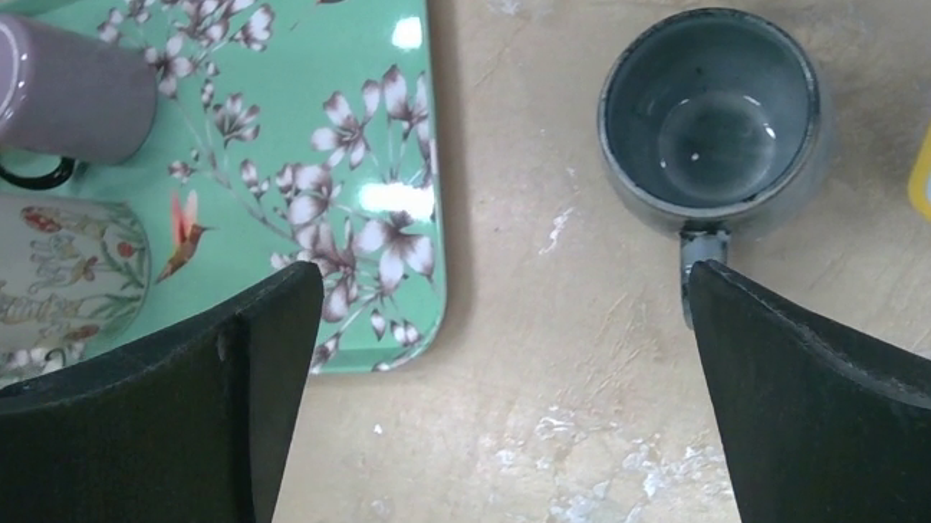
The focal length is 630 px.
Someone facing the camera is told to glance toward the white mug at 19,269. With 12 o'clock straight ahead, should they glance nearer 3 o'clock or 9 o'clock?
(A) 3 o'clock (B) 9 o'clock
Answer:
A
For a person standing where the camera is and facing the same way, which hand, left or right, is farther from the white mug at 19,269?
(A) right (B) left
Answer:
A
